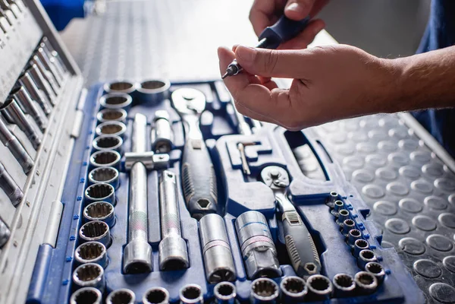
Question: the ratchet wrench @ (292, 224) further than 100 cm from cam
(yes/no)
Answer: no

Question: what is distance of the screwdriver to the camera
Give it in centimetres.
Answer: approximately 75.2 cm

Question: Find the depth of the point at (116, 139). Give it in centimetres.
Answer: approximately 79.4 cm

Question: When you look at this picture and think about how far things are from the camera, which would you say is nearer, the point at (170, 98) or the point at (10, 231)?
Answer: the point at (10, 231)

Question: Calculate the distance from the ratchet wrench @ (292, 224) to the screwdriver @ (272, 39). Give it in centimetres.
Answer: approximately 21.2 cm

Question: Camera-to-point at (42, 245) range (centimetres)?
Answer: approximately 62.8 cm

